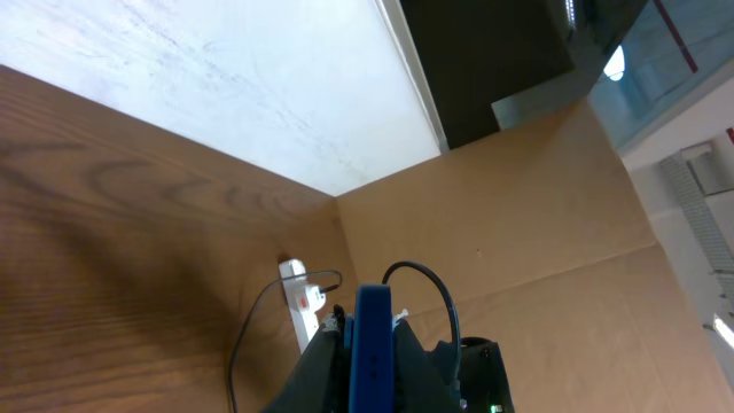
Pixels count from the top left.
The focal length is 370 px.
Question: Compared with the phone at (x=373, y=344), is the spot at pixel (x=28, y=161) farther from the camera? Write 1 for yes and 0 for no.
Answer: 1

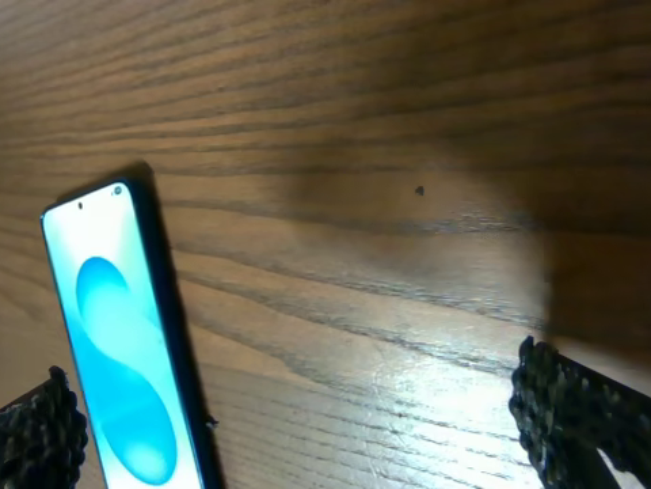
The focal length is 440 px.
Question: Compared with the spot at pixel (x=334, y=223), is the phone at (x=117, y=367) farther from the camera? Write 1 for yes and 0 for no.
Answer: 1

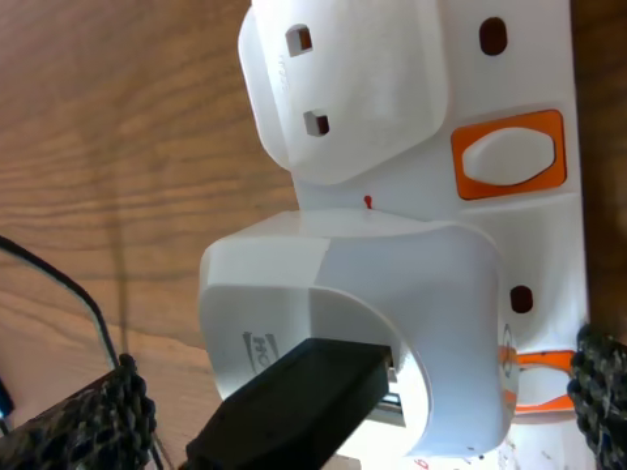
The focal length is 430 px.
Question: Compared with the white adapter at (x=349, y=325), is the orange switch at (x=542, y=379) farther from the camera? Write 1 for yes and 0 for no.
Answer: 1

